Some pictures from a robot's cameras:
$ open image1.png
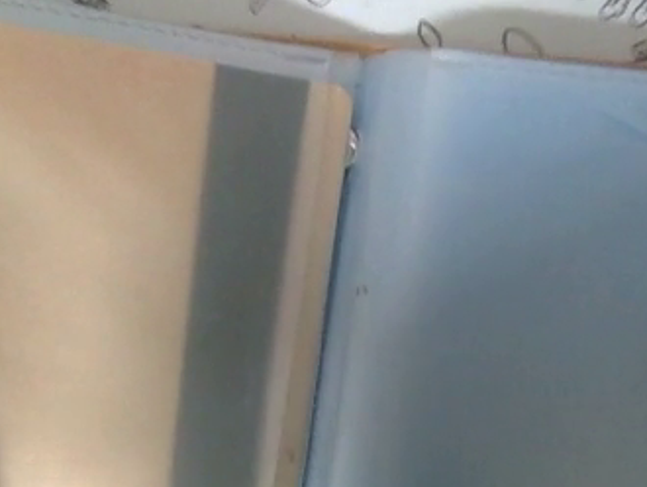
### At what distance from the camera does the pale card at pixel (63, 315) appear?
Around 10.4 centimetres

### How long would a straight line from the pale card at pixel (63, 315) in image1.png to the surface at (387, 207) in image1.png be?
Around 4.6 centimetres

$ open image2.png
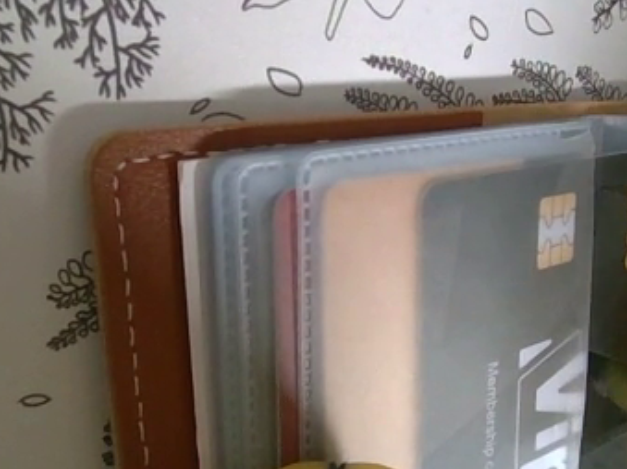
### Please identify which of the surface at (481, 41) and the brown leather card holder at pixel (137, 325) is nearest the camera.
The brown leather card holder at pixel (137, 325)

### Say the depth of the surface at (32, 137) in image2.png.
Around 7.8 centimetres

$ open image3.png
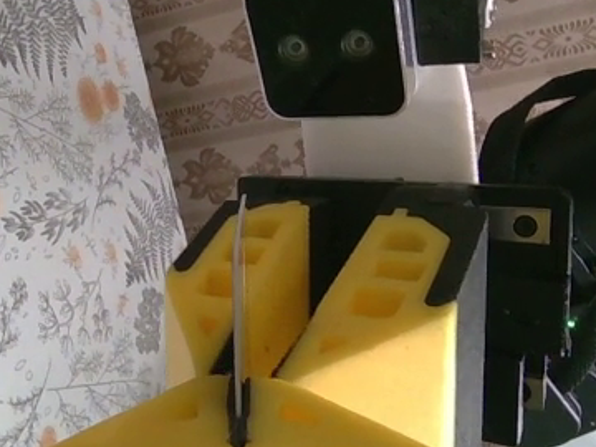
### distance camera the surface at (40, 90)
Around 45.5 centimetres

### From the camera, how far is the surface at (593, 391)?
Around 29.3 centimetres

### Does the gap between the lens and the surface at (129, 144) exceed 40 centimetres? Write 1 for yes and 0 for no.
1

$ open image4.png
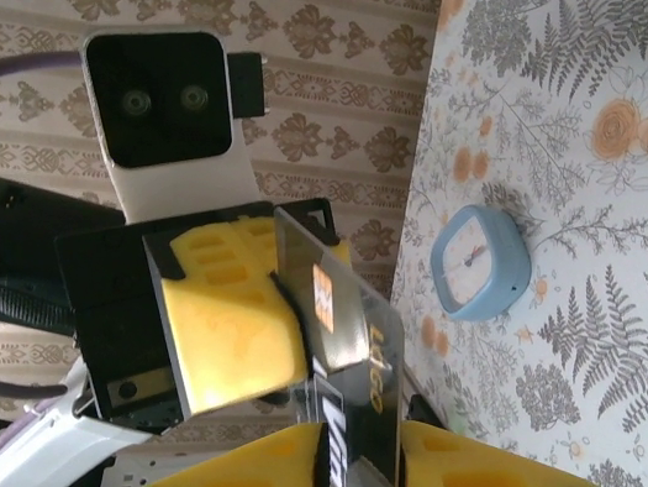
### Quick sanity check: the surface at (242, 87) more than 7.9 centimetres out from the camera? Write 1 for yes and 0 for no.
1

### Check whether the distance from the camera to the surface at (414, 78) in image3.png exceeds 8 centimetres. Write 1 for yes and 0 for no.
1

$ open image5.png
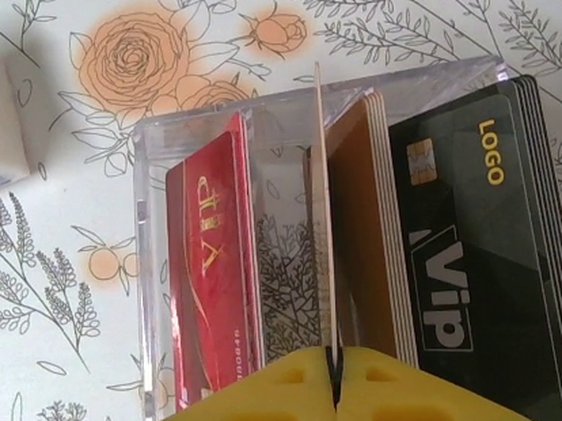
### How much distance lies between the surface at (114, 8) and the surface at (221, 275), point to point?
Around 12.5 centimetres

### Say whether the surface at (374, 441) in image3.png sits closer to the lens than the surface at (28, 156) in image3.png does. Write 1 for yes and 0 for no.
1

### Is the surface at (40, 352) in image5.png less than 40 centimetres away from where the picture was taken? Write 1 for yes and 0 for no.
1

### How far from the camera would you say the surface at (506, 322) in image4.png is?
Around 42.1 centimetres

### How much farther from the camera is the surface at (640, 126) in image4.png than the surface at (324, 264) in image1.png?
18.1 centimetres

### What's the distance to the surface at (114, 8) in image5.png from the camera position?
Around 21.0 centimetres

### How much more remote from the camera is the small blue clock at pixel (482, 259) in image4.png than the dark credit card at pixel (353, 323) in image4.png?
Around 33.1 centimetres

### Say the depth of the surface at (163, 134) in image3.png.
Around 74.2 centimetres

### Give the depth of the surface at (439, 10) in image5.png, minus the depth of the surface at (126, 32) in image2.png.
11.2 centimetres

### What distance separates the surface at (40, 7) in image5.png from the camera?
Around 21.4 centimetres

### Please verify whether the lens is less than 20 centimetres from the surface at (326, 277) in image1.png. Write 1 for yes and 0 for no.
1

